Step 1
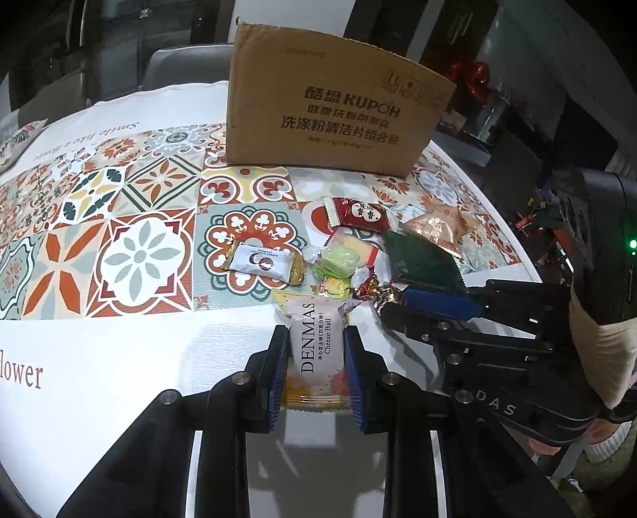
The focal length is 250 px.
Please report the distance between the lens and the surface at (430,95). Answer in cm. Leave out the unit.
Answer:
19.3
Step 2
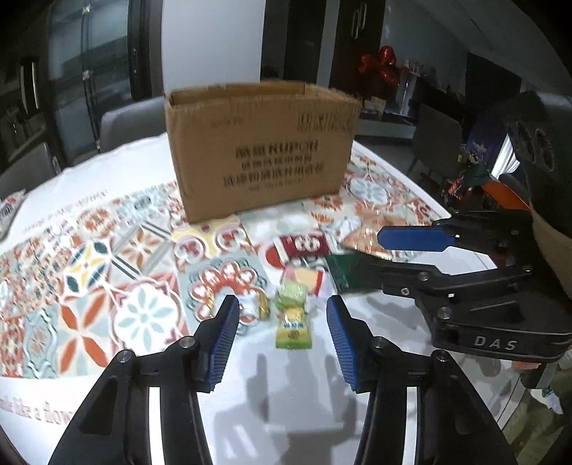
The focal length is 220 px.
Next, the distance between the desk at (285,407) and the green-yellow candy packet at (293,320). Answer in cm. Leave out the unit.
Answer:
7.8
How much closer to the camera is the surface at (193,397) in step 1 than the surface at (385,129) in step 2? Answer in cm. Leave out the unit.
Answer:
231.3
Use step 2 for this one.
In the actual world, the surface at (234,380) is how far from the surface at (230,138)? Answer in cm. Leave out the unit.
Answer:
22.9
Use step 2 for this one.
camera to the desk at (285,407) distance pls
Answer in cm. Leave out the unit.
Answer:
13.9
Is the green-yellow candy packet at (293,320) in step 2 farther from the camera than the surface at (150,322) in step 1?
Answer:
yep
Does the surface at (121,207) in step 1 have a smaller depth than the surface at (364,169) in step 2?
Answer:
yep
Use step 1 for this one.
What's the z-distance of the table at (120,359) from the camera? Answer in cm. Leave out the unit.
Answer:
11.0
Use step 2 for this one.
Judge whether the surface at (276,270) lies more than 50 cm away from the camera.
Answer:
nope
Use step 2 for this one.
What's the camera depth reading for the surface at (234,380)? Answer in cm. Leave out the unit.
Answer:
15.1
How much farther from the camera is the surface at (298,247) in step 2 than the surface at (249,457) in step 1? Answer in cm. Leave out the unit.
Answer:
13.4
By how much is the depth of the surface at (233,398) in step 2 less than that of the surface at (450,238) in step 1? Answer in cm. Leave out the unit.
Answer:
6.1
